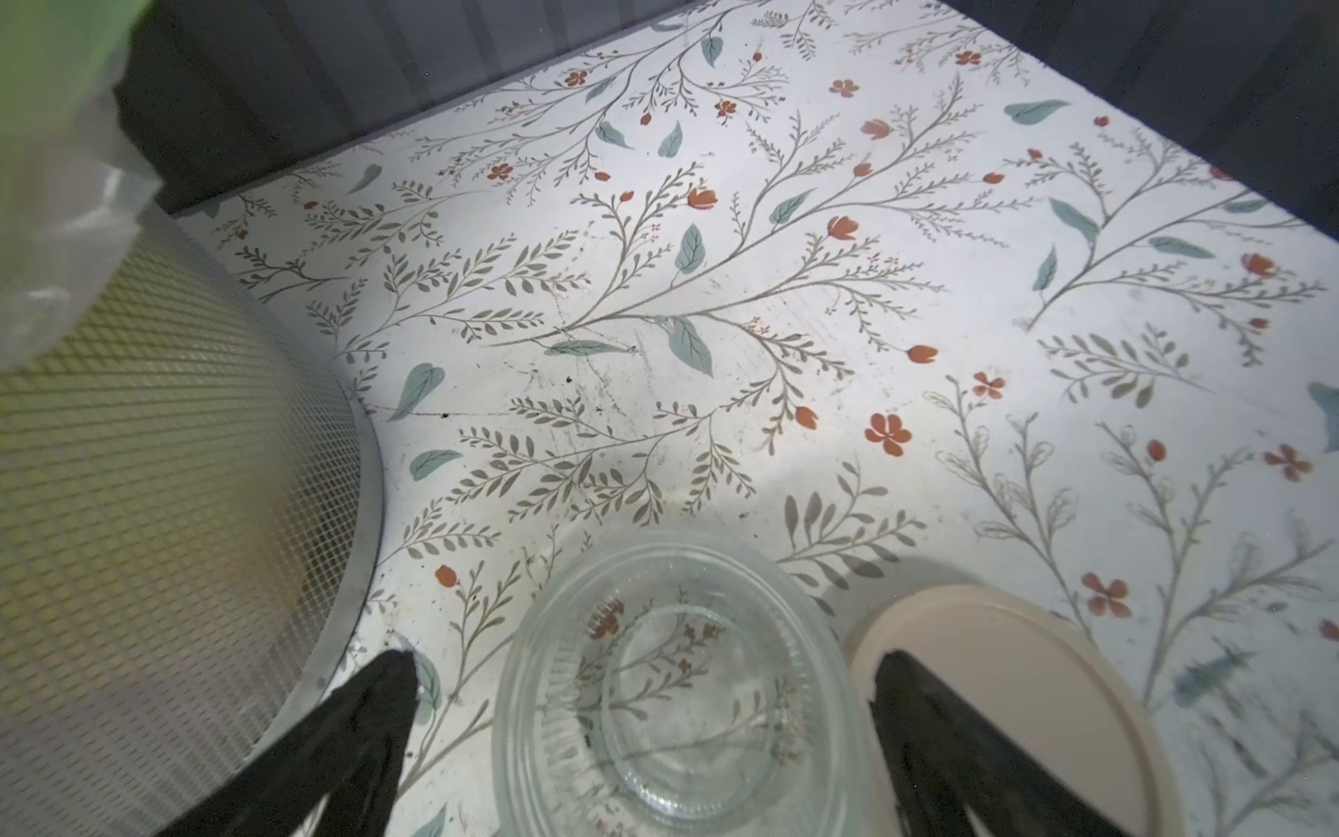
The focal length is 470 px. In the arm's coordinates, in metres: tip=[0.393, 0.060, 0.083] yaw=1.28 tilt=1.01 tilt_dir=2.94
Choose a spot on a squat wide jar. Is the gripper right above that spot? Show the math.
Squat wide jar: pixel (674, 689)
Where the gripper would land: (679, 692)
Offset right in the picture ≈ -0.001 m
Offset up in the picture ≈ 0.001 m
Picture right, in the arm's axes = (cos(yaw), sin(yaw)) = (cos(1.28), sin(1.28)) = (0.287, 0.958)
Picture up, in the arm's axes = (-sin(yaw), cos(yaw)) = (-0.958, 0.287)
Move = offset right × picture right + offset up × picture up = -0.001 × (0.287, 0.958) + 0.001 × (-0.958, 0.287) = (-0.001, -0.001) m
Goal = tip + move = (0.393, 0.060) + (-0.001, -0.001) = (0.392, 0.059) m
Distance to move = √((-0.001)² + (-0.001)²) = 0.001 m
Lined up (within 0.02 m)? 0.001 < 0.02, so yes
